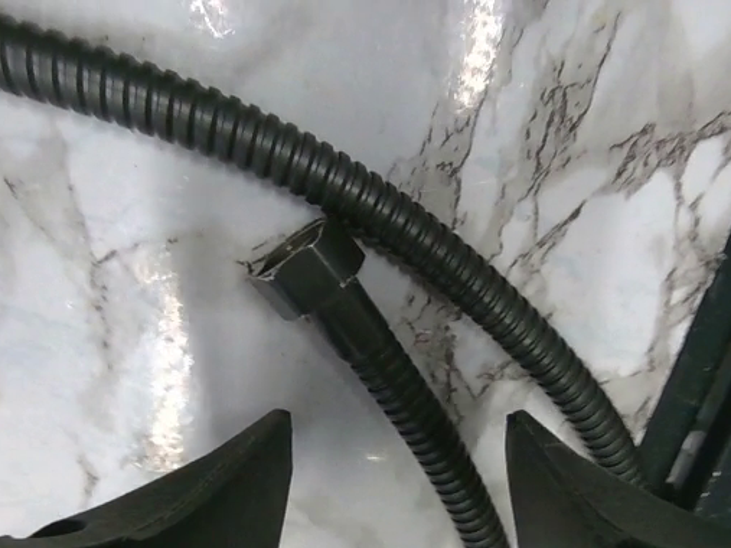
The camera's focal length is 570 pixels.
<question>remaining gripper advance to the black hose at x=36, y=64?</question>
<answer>Looks like 2.8cm.</answer>
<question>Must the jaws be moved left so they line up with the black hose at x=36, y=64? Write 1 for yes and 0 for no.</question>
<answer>1</answer>
